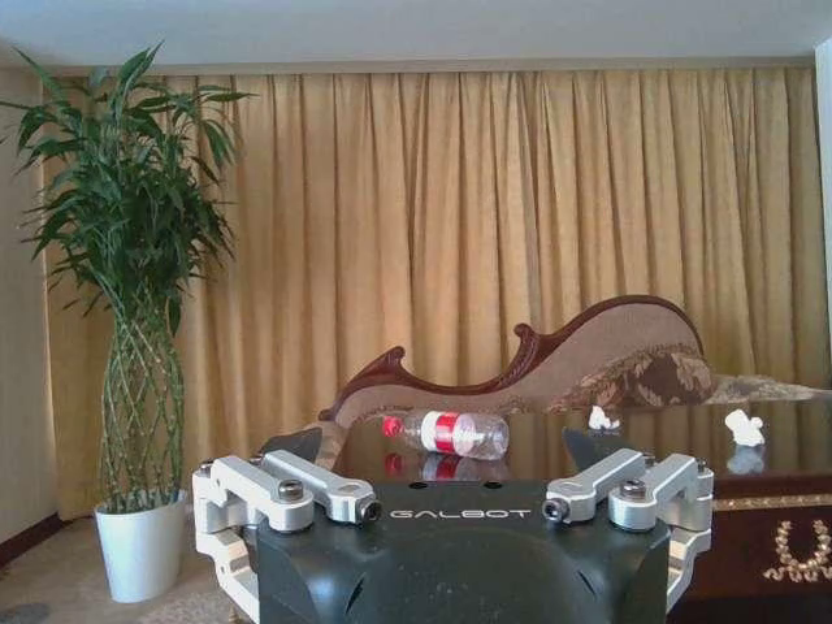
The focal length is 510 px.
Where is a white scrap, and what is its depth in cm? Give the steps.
Position in the image: (746, 428)
Opposite edges: (742, 412), (745, 445)
Span in pixels = √((745 − 742)² + (445 − 412)²) = 33 px
True span ≈ 4.9 cm
Distance = focal length × true span ÷ span in pixels = 510 × 4.9 ÷ 33 = 75.7 cm
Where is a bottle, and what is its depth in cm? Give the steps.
Position in the image: (477, 436)
Opposite edges: (443, 453), (448, 413)
Span in pixels = √((448 − 443)² + (453 − 413)²) = 40 px
True span ≈ 6.0 cm
Distance = focal length × true span ÷ span in pixels = 510 × 6.0 ÷ 40 = 76.5 cm
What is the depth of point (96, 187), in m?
1.899
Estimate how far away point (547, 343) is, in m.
2.229
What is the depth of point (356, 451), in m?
0.808
